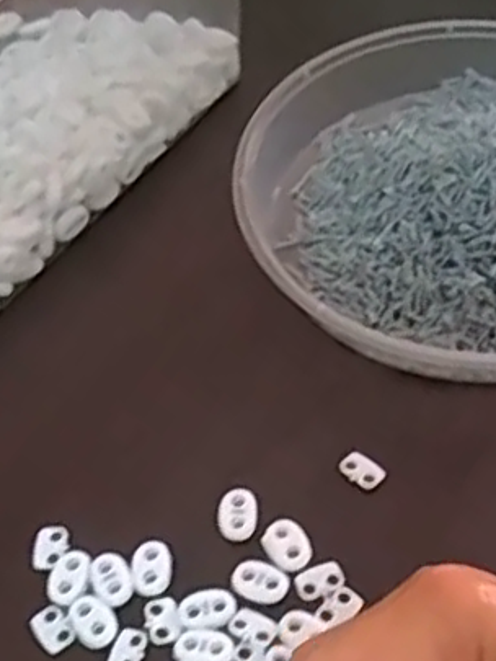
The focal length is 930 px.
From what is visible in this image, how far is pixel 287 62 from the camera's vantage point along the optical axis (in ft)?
2.230

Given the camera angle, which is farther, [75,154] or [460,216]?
[75,154]

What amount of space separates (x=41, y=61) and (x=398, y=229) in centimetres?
24.9

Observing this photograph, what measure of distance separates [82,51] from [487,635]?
0.441 m

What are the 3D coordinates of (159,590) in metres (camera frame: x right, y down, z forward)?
(-0.035, 0.103, 0.365)

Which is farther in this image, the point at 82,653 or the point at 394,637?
the point at 82,653

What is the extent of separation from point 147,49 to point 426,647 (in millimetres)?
415

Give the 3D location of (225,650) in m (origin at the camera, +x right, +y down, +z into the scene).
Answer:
(-0.009, 0.121, 0.343)

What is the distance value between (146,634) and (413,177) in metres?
0.250

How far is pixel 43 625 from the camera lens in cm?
36.2

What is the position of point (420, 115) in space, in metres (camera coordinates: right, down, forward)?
(0.096, -0.118, 0.524)

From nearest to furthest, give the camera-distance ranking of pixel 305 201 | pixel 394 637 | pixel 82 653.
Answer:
1. pixel 394 637
2. pixel 82 653
3. pixel 305 201

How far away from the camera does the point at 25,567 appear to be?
1.248ft

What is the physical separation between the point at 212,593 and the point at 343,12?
18.11 inches

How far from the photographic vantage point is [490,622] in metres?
0.232

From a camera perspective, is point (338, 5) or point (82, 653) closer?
point (82, 653)

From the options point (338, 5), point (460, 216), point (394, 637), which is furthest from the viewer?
point (338, 5)

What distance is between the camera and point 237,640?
0.348 m

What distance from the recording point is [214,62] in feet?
1.816

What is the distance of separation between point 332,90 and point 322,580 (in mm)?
321

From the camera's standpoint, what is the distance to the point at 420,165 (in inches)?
18.23

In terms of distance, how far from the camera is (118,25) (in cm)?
58.8

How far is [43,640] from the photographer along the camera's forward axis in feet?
1.174
